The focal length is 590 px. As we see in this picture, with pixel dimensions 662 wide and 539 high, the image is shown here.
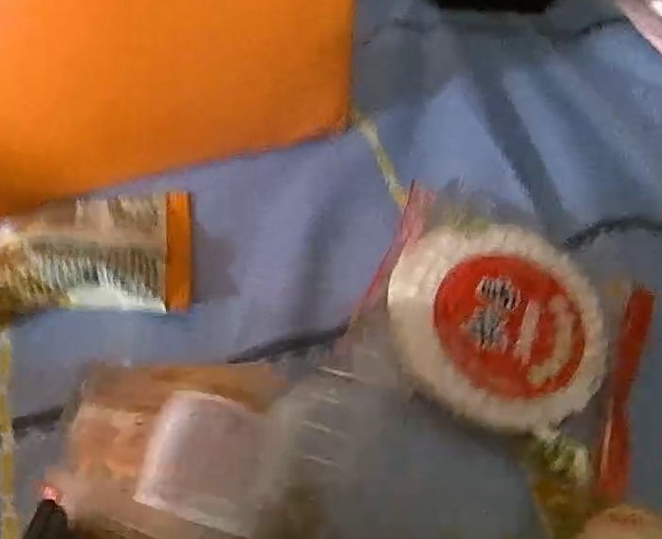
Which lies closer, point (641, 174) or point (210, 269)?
point (210, 269)

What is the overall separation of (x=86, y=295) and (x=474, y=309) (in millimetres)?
125

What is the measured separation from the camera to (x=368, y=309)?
0.195 metres

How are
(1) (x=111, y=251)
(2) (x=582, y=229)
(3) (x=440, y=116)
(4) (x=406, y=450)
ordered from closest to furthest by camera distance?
(4) (x=406, y=450) < (1) (x=111, y=251) < (2) (x=582, y=229) < (3) (x=440, y=116)

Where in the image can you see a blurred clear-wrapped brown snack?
(192,480)

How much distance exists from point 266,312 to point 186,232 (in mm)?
44

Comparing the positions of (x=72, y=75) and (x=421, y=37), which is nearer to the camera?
(x=72, y=75)

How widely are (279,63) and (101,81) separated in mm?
65

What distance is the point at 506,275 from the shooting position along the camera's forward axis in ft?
0.593

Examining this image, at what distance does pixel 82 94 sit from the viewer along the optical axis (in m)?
0.187

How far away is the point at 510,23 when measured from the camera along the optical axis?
33.5cm

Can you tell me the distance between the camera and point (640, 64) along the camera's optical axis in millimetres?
318

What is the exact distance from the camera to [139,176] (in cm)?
22.5

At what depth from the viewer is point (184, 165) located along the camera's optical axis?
230 millimetres

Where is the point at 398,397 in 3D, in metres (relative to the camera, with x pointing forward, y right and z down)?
(0.176, 0.021, 0.038)

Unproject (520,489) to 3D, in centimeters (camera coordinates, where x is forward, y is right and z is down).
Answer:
(16.0, 5.9, 6.1)

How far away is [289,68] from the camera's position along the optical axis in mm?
215

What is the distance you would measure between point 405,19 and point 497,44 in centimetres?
5.4
